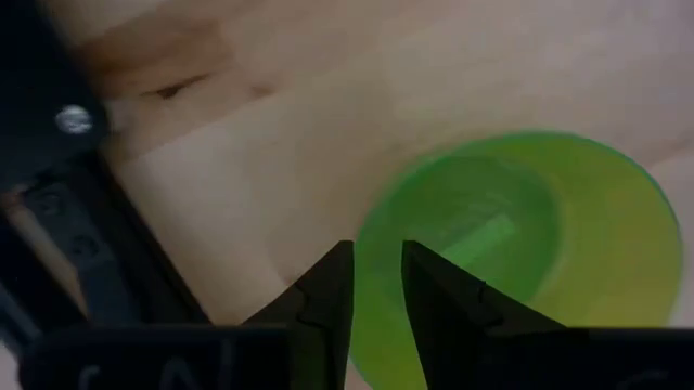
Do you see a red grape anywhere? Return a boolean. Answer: False
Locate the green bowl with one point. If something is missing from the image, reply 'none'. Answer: column 510, row 255
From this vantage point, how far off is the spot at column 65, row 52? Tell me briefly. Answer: I'd say 123 mm.
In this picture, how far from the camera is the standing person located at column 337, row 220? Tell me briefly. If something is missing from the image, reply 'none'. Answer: none
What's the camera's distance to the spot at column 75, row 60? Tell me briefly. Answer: Estimated at 124 mm.
